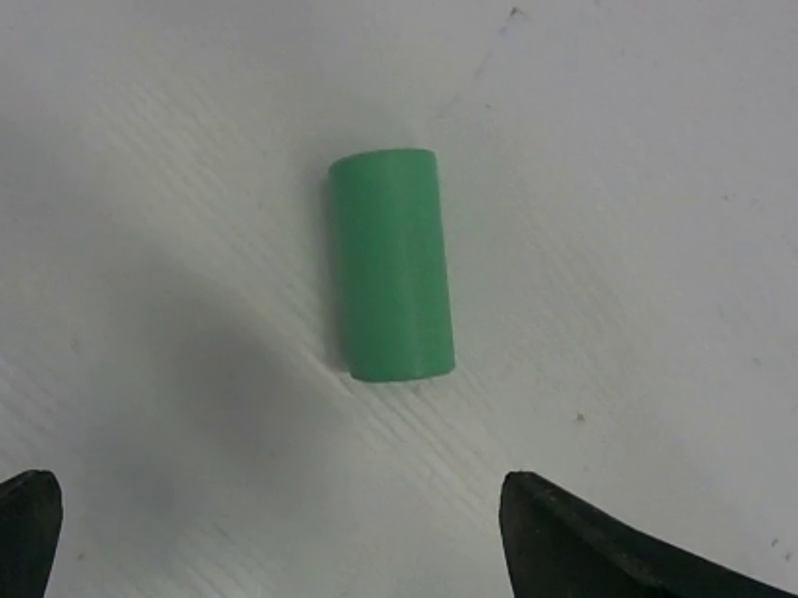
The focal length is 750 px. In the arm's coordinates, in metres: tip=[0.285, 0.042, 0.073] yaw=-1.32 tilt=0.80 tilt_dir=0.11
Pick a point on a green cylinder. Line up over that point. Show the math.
Green cylinder: at (388, 263)
Where the gripper would land: (245, 472)
Error right in the image ≈ 0.034 m
Error up in the image ≈ 0.057 m
Image right, in the arm's axes = (cos(yaw), sin(yaw)) = (cos(-1.32), sin(-1.32)) = (0.248, -0.969)
Image up, in the arm's axes = (-sin(yaw), cos(yaw)) = (0.969, 0.248)
Move = error right × image right + error up × image up = 0.034 × (0.248, -0.969) + 0.057 × (0.969, 0.248) = (0.064, -0.019) m
New position = tip + move = (0.285, 0.042) + (0.064, -0.019) = (0.349, 0.023) m
Length of the move = √(0.064² + (-0.019)²) = 0.067 m
Lined up to begin with (within 0.02 m)? 0.067 ≥ 0.02, so no
